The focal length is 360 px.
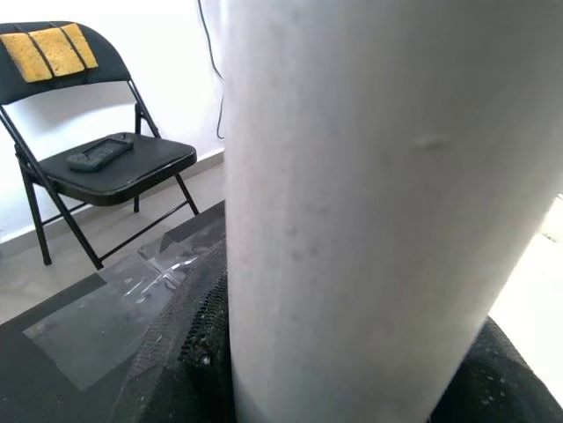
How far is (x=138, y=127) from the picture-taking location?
1.248 meters

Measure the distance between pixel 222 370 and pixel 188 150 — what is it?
3.528 feet

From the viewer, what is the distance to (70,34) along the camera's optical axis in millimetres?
964

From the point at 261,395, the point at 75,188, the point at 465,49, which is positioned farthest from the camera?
the point at 75,188

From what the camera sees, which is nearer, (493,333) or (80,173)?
(493,333)

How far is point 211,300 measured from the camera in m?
0.065

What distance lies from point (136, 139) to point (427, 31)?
1.200 meters

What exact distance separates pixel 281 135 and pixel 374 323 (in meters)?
0.033

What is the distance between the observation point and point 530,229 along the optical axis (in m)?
0.052

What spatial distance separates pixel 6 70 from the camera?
0.865 meters

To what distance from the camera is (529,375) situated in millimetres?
60

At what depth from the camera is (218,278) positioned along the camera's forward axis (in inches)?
2.75

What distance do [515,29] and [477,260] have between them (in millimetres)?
30

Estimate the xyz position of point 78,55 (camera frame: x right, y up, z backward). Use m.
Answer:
(-0.567, 0.419, -0.983)

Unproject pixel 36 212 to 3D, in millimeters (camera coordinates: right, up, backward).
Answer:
(-773, -20, -1109)

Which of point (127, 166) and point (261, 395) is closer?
point (261, 395)

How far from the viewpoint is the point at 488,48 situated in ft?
0.126

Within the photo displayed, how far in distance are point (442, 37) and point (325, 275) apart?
34mm

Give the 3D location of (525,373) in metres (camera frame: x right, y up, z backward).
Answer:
(0.041, -0.028, -0.061)

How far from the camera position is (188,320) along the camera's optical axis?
6.1cm

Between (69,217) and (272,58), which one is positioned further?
(69,217)

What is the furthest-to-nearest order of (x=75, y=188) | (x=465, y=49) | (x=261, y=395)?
(x=75, y=188) > (x=261, y=395) > (x=465, y=49)

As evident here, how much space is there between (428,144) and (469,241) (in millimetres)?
17
